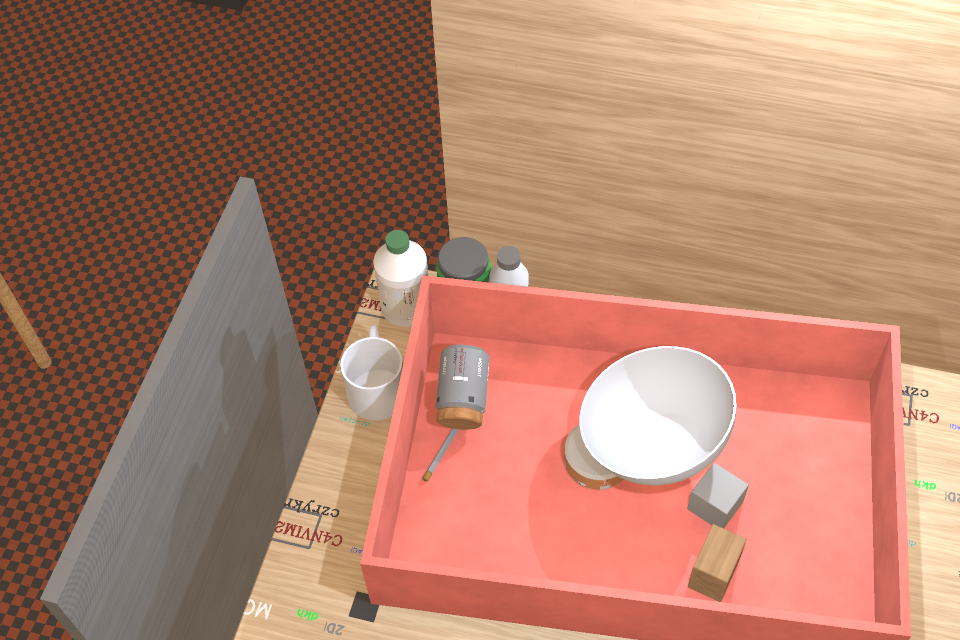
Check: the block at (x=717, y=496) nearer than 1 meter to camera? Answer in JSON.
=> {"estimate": false}
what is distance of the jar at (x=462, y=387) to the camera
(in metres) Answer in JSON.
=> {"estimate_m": 1.59}
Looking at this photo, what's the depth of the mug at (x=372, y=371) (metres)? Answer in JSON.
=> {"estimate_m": 1.69}
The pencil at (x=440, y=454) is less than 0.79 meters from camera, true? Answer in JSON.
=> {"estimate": false}
